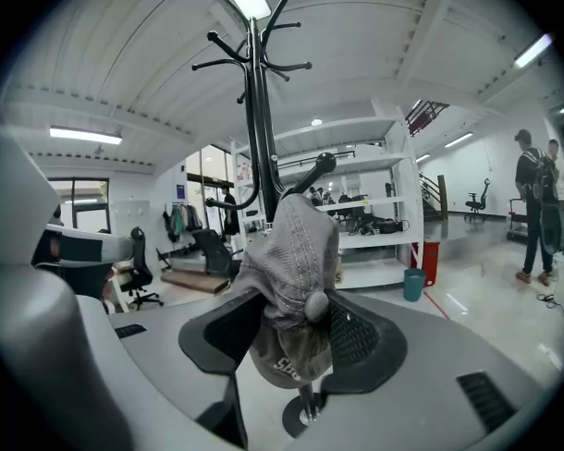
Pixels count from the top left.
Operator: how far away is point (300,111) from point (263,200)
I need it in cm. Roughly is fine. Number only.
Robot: 260
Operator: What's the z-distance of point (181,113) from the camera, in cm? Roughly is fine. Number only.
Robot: 156
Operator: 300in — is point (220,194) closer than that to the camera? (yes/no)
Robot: yes
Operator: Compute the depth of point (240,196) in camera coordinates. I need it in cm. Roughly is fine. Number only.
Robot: 161
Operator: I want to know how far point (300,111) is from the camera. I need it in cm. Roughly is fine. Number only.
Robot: 198
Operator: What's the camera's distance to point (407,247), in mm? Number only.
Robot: 1272
